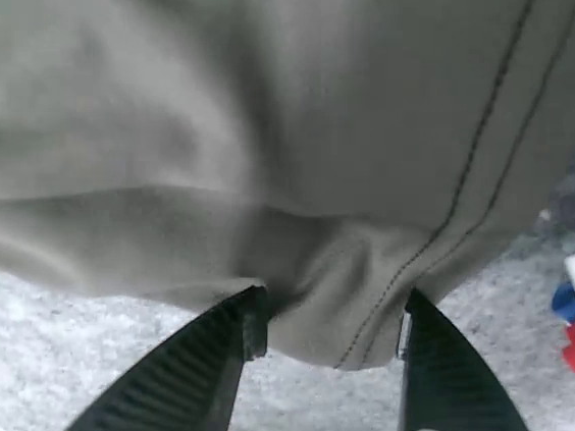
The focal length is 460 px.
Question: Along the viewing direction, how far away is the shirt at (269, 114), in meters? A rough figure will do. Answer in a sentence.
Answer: The estimated depth of the shirt at (269, 114) from the camera is 0.10 m.

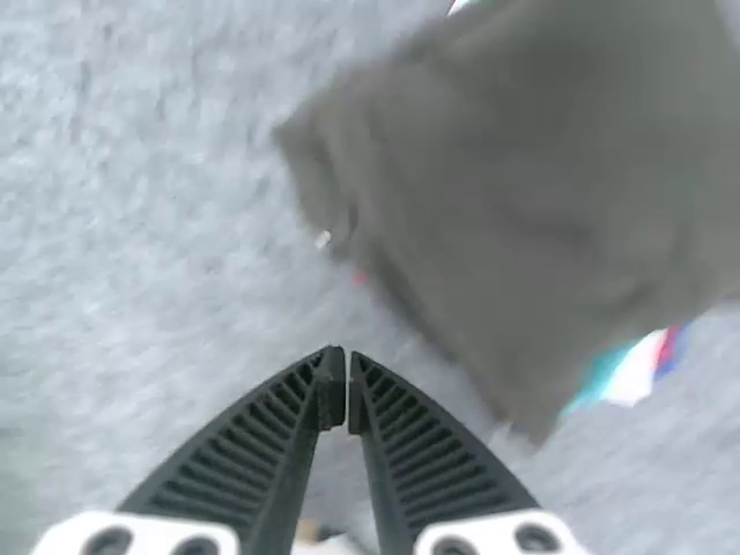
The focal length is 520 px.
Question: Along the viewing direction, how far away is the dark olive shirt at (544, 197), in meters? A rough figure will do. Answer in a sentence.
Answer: The estimated depth of the dark olive shirt at (544, 197) from the camera is 0.26 m.

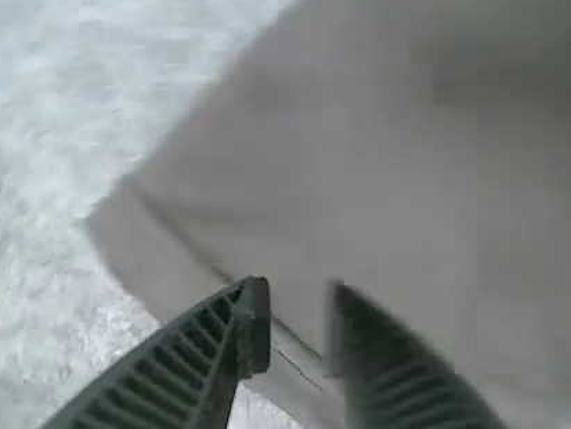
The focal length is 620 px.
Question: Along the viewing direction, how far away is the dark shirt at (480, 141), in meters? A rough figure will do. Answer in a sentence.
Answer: The estimated depth of the dark shirt at (480, 141) from the camera is 0.20 m.

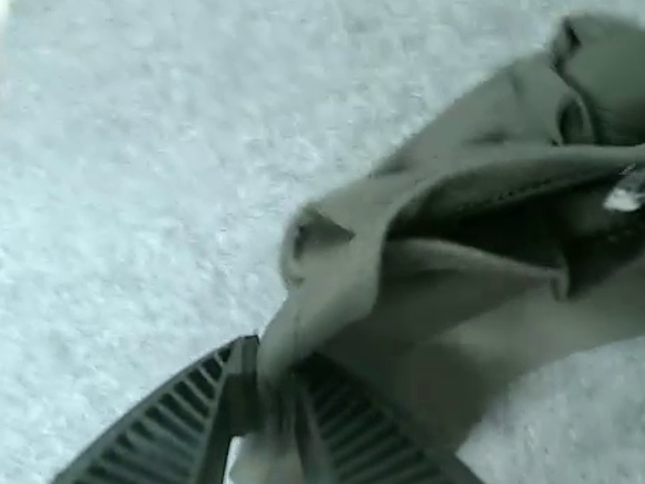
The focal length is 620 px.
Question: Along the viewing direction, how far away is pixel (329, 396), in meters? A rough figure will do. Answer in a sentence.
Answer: The estimated depth of pixel (329, 396) from the camera is 0.11 m.

